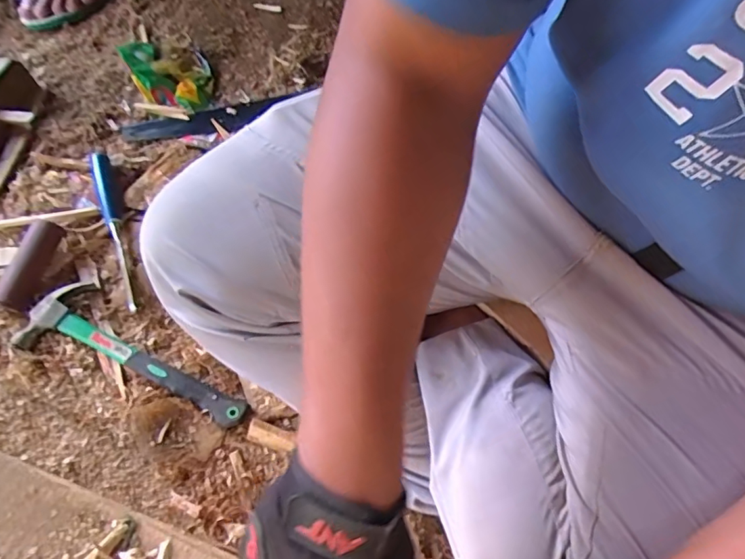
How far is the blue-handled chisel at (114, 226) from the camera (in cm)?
63.5
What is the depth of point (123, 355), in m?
0.549
